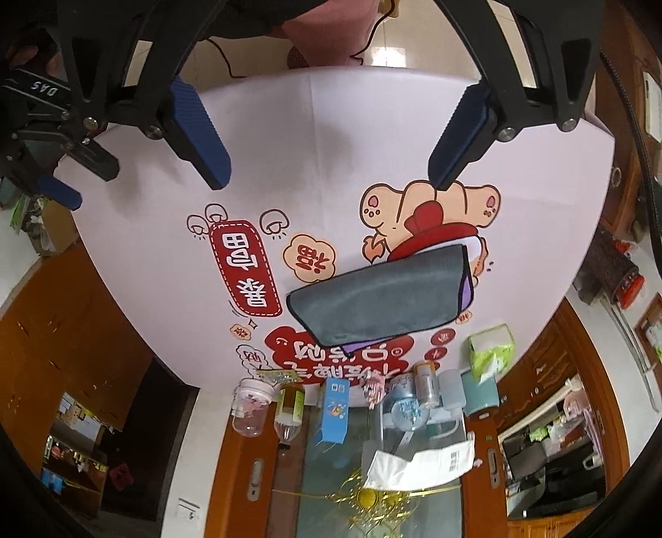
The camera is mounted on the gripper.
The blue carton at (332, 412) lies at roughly 53.9 cm from the camera.
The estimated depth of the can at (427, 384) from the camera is 50.2 cm.
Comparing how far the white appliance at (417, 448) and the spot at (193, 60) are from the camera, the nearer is the white appliance at (417, 448).
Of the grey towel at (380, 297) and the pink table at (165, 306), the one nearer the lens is the grey towel.
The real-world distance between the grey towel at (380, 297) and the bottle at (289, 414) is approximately 43.0 cm.
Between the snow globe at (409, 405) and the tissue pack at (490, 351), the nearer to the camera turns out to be the tissue pack.
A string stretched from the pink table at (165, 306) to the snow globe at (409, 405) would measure 64.2 cm.
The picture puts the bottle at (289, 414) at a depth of 57.6 cm.
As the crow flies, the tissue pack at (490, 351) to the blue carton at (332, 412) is 39.0 cm.
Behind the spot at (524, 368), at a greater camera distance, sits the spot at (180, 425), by 111.0 cm.
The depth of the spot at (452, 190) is 31.1 cm.
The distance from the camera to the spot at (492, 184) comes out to 29.6 cm.
